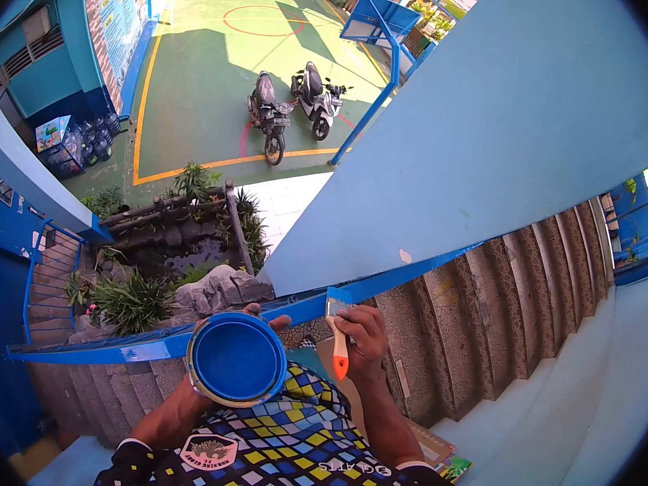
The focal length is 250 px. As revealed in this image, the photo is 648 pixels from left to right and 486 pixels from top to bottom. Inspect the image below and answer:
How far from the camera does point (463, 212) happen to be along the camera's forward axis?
9.42 inches

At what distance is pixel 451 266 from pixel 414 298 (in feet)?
1.120

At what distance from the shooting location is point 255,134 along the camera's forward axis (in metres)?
4.794

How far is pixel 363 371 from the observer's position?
1.152ft

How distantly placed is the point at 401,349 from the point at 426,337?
23.3cm

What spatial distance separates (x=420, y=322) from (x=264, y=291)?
3.459 feet

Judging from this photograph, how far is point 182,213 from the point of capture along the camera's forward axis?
3437 mm

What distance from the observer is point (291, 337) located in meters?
1.425

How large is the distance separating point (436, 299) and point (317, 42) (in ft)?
33.326

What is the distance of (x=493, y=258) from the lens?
61.07 inches

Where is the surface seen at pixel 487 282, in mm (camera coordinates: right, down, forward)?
(1183, 294, 1507)

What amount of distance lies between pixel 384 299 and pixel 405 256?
1260mm

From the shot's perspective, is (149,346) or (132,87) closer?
(149,346)

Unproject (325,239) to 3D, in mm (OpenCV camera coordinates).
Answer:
(4, -7, 587)

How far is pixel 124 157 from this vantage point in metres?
3.722

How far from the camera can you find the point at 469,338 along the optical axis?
152.8 cm

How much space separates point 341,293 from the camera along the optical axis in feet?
1.481

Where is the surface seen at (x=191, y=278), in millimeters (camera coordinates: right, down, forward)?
(-1460, 404, 2449)

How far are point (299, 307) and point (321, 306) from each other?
40 millimetres
